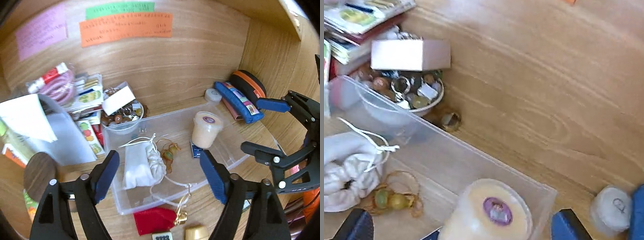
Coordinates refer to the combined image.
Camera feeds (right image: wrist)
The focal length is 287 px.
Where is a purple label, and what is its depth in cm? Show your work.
Pixel: (497, 210)
Edge pixels: (485, 199), (509, 223)
Span in pixels = sqrt((509 - 485)**2 + (223 - 199)**2) = 34 px
Real span ~ 2.8 cm
Depth = focal length * real span / span in pixels = 287 * 2.8 / 34 = 23.6 cm
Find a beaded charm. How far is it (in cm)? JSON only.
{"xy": [391, 199], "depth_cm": 27.1}
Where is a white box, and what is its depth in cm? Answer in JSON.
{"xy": [397, 55], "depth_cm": 29.8}
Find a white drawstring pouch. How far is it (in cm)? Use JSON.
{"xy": [339, 176], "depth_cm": 24.2}
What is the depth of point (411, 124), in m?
0.279
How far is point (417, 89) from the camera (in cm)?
32.9
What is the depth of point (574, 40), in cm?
27.2
